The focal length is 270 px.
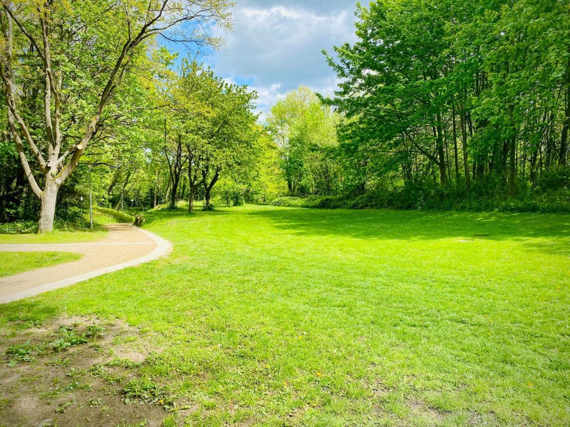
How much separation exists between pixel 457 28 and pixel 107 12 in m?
21.8

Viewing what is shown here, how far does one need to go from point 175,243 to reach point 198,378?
10571 mm

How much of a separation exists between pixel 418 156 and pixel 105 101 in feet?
88.2

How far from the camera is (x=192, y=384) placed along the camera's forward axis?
3.29 meters

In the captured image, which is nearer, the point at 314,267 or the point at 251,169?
the point at 314,267

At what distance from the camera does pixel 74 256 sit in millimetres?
9781

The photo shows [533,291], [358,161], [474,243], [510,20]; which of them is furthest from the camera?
[358,161]

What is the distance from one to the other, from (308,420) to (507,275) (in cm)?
645

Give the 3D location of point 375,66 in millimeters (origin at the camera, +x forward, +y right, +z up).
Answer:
(21656, 7260, 11858)

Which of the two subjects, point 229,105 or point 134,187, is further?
point 134,187

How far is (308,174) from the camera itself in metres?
42.8

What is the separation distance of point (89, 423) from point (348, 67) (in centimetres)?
2567

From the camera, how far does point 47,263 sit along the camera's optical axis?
347 inches

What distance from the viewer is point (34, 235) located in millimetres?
13250

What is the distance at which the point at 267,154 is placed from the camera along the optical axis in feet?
143

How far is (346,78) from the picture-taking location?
22.9 metres

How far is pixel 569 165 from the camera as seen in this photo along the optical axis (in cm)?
1527

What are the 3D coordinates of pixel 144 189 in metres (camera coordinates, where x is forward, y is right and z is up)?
(57.31, -29.96, 5.22)

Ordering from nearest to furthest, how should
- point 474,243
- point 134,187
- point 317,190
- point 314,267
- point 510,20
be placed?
point 314,267
point 474,243
point 510,20
point 317,190
point 134,187

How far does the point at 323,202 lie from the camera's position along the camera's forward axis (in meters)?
33.8

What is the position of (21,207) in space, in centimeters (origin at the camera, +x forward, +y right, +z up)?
(1628, -1597, 39)

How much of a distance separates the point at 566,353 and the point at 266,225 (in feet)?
52.3

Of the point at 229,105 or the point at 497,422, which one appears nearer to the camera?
the point at 497,422
